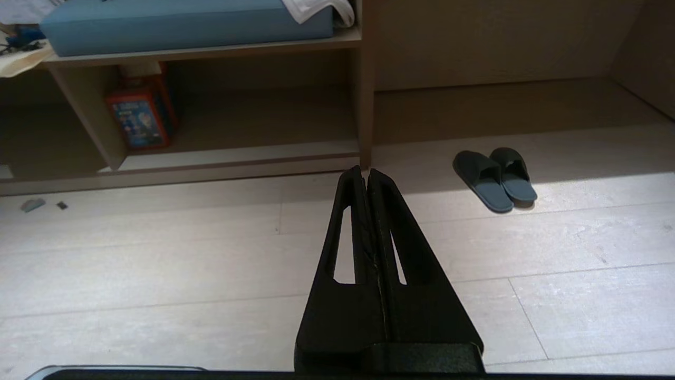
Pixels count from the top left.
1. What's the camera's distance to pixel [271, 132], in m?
1.197 m.
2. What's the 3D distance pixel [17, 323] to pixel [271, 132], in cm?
83.4 cm.
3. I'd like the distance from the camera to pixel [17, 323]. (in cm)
78.4 cm.
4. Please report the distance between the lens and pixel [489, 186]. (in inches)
41.3 in.
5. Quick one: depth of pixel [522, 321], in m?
0.749 m.
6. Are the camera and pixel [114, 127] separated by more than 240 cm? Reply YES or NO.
NO.
